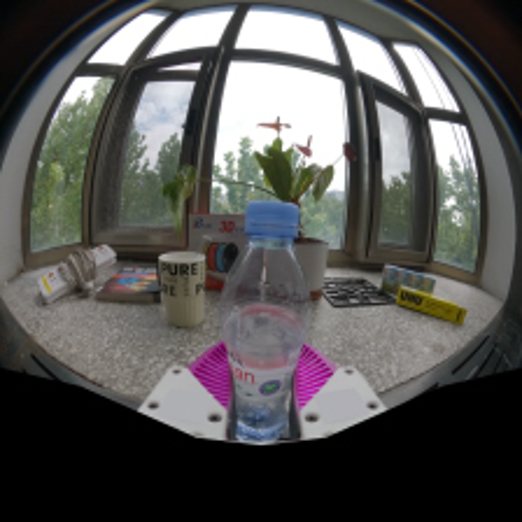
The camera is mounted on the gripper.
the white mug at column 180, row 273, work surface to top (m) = 0.13
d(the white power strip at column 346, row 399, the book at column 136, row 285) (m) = 0.54
